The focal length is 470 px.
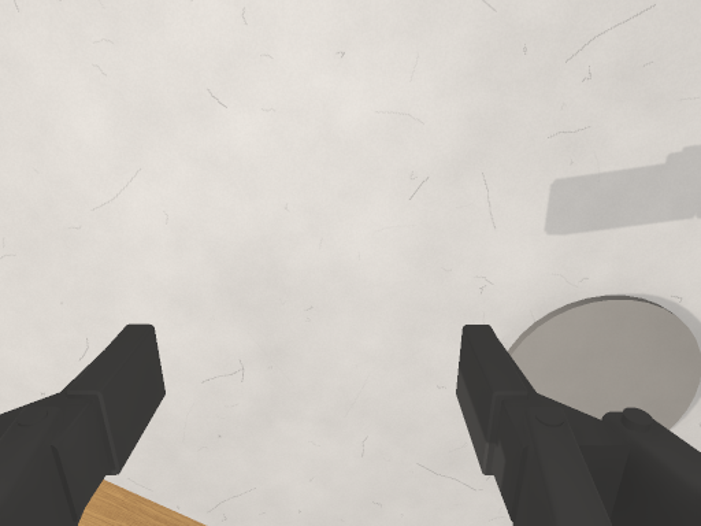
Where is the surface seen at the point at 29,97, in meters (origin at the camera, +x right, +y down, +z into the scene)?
(-0.113, -0.058, 0.165)

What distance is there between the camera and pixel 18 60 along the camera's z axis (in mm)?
160

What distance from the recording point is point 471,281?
0.193 metres

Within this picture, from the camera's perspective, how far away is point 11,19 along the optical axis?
15.5 cm

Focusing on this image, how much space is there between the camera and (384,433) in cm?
22.3

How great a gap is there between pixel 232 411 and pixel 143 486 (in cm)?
6.8

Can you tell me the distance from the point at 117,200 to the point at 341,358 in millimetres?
111

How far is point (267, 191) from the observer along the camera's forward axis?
0.178 m

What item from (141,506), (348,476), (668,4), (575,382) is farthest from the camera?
(141,506)

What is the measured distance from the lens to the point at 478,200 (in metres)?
0.180

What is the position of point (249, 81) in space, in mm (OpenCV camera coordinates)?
(-35, -63, 163)

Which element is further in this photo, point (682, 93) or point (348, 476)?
point (348, 476)

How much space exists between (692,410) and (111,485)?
4.297 ft

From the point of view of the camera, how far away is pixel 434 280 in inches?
7.58

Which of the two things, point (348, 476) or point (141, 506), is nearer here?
point (348, 476)

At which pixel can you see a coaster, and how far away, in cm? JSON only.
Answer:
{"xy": [612, 358], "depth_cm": 20.3}

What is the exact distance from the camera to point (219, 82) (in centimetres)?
16.3
